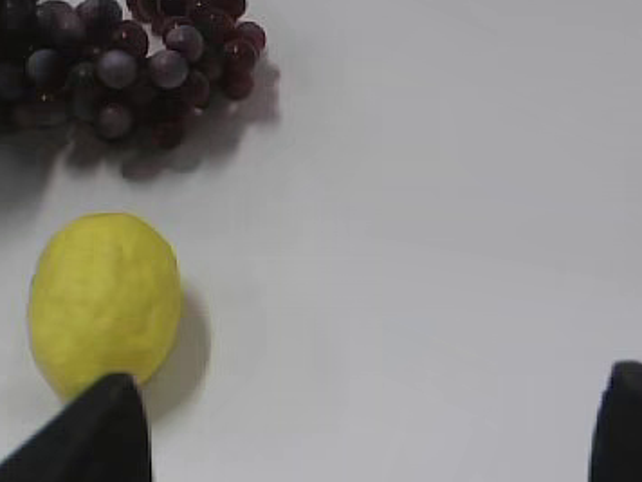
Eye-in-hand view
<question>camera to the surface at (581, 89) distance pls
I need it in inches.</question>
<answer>20.3 inches from the camera.</answer>
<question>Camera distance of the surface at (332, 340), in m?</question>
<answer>Looks like 0.409 meters.</answer>
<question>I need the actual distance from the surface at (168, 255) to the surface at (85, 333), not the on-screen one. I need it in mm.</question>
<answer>Roughly 51 millimeters in a straight line.</answer>
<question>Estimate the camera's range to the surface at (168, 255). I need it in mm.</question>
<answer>Depth: 387 millimeters.</answer>
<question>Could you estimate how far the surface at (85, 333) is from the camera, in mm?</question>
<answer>About 355 millimeters from the camera.</answer>
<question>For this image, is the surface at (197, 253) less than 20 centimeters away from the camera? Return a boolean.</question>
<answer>false</answer>
